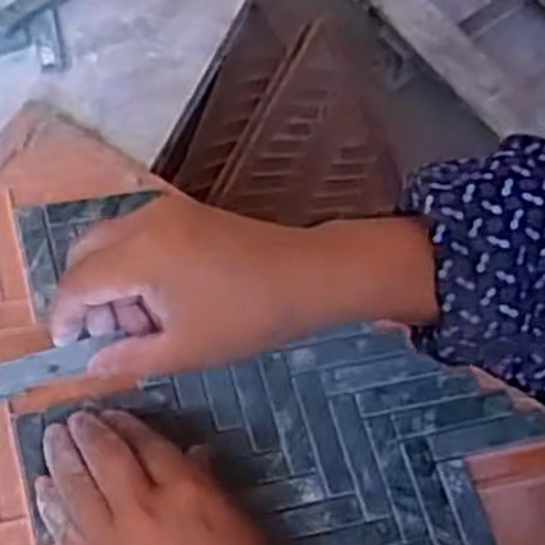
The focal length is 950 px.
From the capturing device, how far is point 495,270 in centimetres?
40.2

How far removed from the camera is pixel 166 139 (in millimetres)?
527

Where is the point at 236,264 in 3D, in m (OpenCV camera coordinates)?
(-0.015, -0.003, 0.390)

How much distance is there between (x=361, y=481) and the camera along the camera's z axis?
45.5cm

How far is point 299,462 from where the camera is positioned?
1.491 feet

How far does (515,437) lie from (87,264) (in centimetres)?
23.3

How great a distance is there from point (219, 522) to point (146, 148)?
0.23 m

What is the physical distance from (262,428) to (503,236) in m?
0.14

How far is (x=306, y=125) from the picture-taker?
0.86 m

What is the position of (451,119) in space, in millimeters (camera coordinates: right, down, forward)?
(196, -166, 1117)

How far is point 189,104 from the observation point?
542 millimetres

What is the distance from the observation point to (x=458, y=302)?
1.316ft

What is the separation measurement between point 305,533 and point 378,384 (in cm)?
8.7

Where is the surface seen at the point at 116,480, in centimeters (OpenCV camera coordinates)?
(-6.4, 8.5, 37.9)

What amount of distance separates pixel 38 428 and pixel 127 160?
0.513ft

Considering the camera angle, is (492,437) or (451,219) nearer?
(451,219)

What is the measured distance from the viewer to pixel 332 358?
0.48 meters

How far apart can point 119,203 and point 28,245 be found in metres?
0.05

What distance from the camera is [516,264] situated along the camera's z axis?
40.4 cm
